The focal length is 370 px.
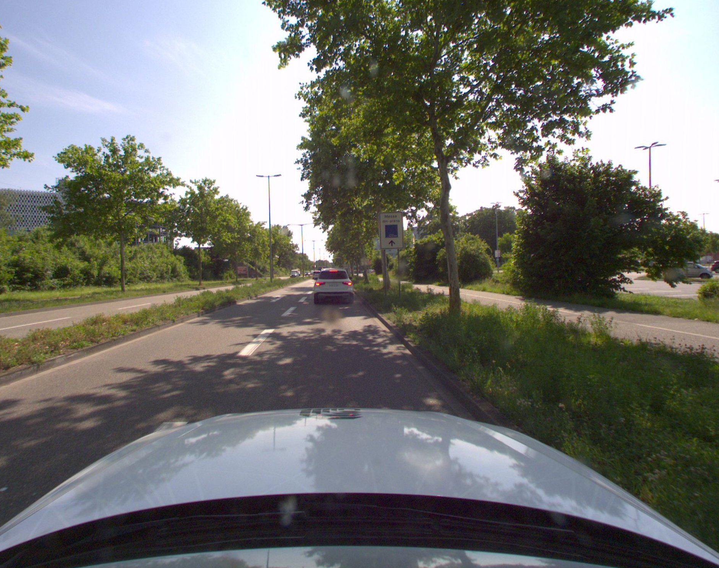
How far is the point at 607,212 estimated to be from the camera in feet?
56.8

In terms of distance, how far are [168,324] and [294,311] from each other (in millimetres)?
4841

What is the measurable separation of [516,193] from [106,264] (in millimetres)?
40295

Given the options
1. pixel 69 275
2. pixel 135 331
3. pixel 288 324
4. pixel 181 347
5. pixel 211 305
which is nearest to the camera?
pixel 181 347

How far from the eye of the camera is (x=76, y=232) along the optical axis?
22.7 metres

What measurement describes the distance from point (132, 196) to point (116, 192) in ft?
7.04

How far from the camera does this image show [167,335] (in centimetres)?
878

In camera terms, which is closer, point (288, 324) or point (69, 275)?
point (288, 324)

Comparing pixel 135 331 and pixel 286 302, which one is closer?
pixel 135 331

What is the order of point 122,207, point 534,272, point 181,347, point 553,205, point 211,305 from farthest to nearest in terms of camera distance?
point 122,207
point 534,272
point 553,205
point 211,305
point 181,347

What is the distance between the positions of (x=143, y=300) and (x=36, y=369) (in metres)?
18.3

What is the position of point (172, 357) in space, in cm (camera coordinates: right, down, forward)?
(-338, 130, 645)

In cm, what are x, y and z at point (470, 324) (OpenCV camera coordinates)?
(200, 72, 712)

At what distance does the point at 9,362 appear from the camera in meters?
5.06

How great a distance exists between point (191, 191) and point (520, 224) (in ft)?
111

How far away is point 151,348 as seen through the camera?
288 inches

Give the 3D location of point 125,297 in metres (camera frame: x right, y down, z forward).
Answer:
(-14.48, 0.87, 21.71)

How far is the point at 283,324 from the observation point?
411 inches

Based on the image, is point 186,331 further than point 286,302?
No

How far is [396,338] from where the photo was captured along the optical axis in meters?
8.00

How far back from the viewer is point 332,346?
7429mm

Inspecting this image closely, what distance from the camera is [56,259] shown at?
33.1 m

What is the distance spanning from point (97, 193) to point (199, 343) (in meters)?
19.8
